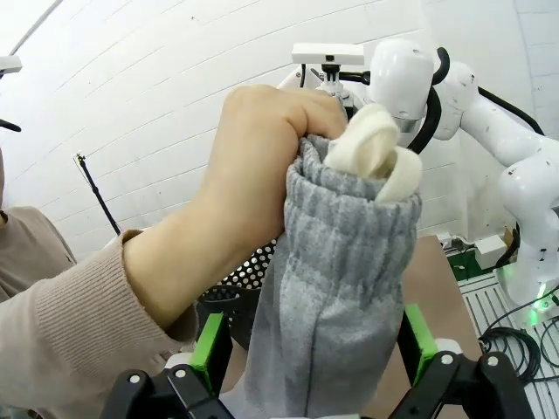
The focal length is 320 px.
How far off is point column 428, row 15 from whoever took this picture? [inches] 50.9 in.
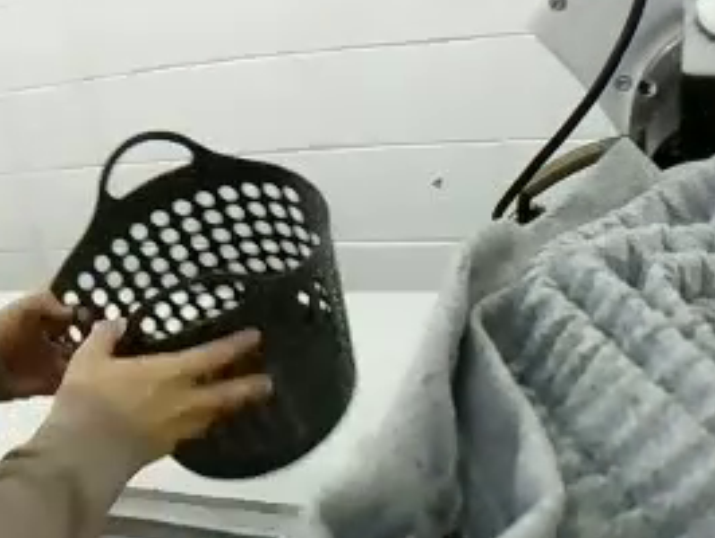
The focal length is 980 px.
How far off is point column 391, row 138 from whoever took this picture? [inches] 70.6 in.
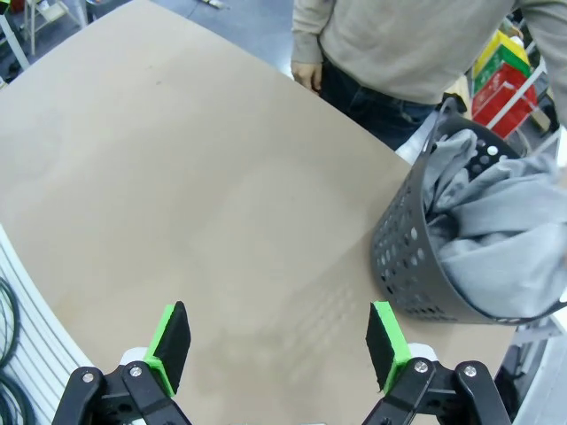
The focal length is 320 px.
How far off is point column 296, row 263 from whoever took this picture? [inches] 17.9 in.
